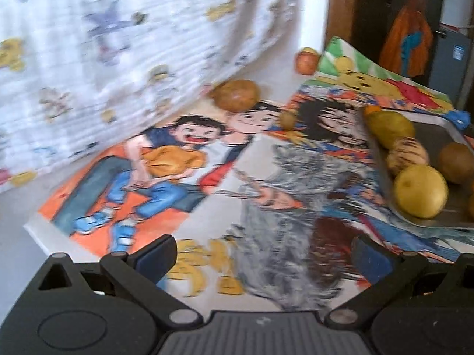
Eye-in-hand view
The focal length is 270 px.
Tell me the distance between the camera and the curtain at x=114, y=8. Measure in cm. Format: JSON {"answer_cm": 20.1}
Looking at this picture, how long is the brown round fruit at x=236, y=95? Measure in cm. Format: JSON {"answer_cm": 8.2}
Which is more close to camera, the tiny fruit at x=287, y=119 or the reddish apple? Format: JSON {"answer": "tiny fruit"}
